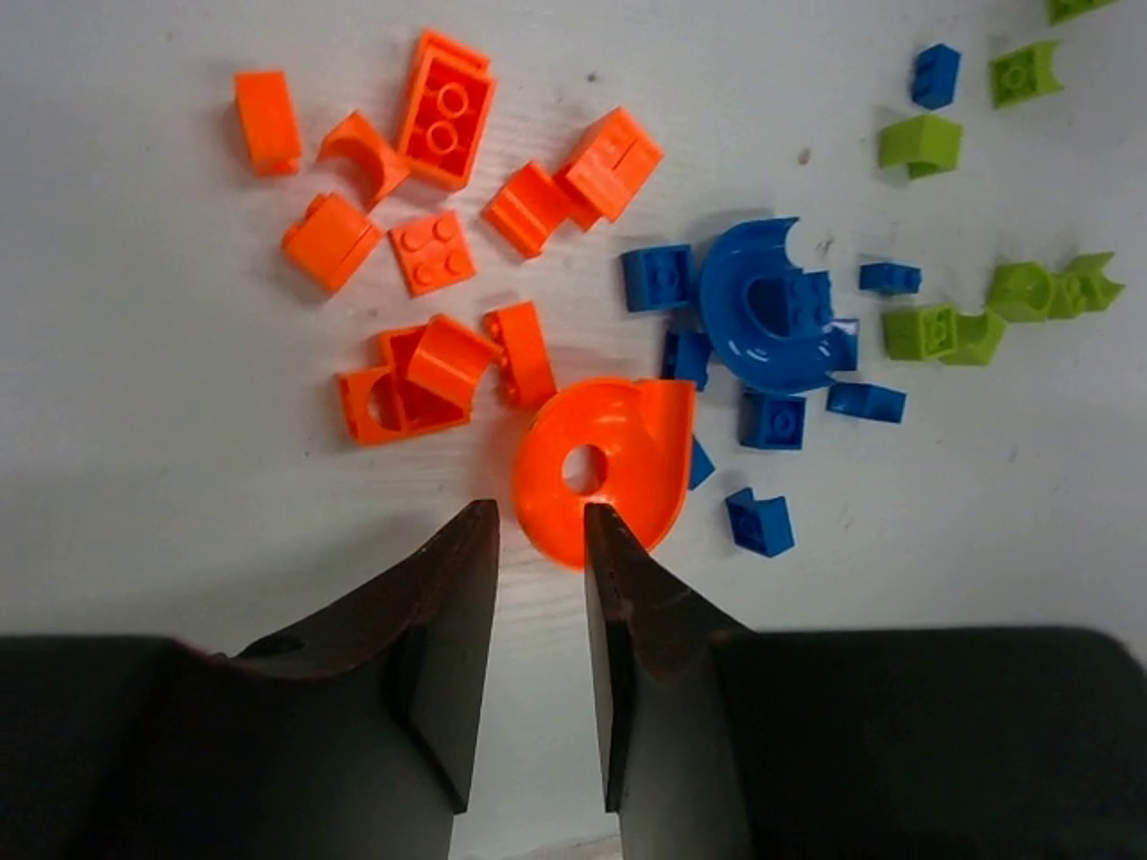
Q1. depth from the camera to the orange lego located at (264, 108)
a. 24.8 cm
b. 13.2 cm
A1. b. 13.2 cm

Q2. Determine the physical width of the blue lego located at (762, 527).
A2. 1.6 cm

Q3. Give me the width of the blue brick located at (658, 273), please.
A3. 1.8 cm

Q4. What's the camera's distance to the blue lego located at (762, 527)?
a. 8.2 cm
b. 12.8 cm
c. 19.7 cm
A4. c. 19.7 cm

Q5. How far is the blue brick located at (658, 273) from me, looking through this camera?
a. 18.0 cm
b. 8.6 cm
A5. a. 18.0 cm

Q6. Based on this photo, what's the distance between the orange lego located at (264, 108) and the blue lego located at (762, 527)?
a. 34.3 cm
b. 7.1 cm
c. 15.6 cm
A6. c. 15.6 cm

